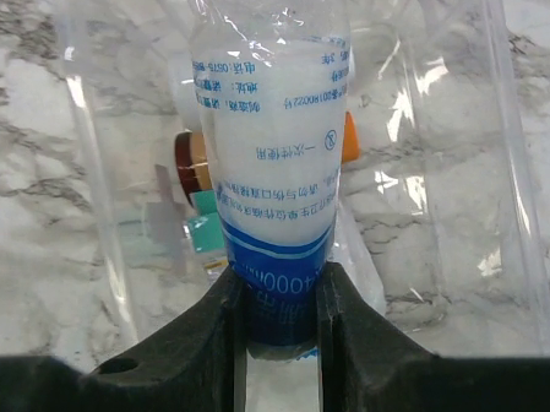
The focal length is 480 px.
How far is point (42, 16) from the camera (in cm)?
29.7
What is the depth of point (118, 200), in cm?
30.3
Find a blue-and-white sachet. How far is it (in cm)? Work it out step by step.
Pixel: (272, 147)
Opposite edges: (205, 137), (343, 123)
Span in pixels = √((343 − 205)² + (137 − 123)²) = 139 px
Actual span ≈ 3.2 cm
Depth = focal length × actual span / span in pixels = 480 × 3.2 / 139 = 11.1 cm
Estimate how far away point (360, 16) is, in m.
0.295
